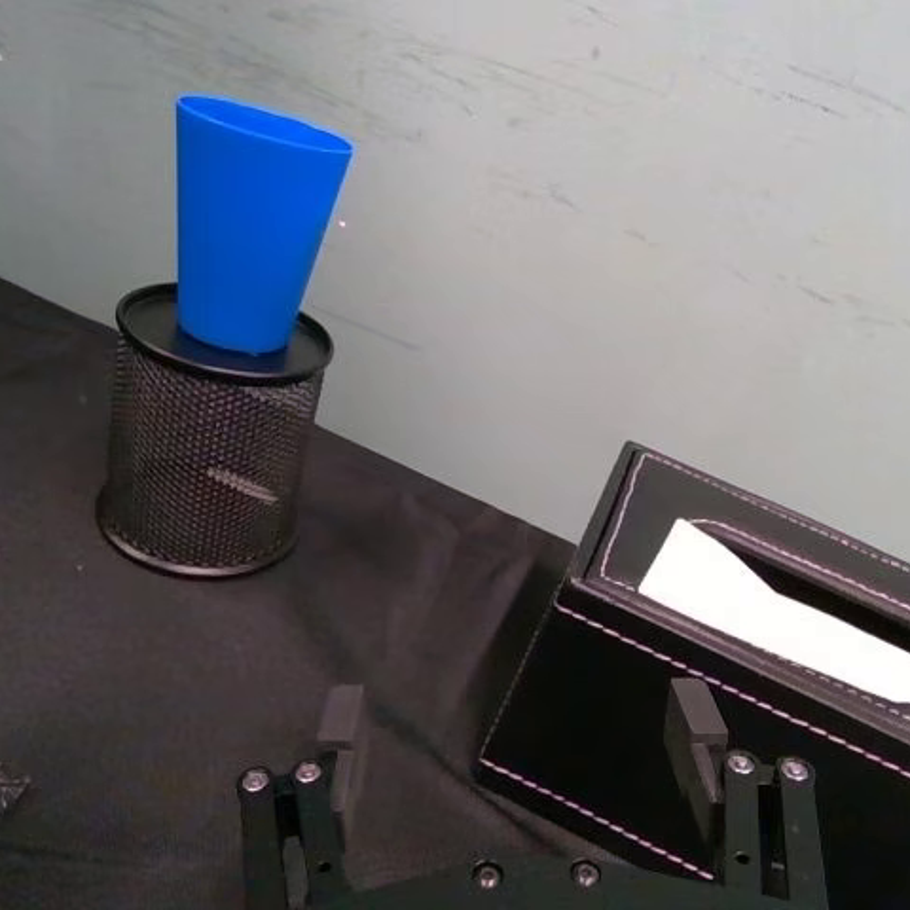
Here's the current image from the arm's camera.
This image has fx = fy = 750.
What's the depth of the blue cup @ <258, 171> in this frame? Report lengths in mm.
Around 246 mm

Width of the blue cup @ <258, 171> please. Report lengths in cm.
Around 5.0 cm

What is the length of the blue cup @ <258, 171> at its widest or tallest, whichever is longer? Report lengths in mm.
Around 94 mm

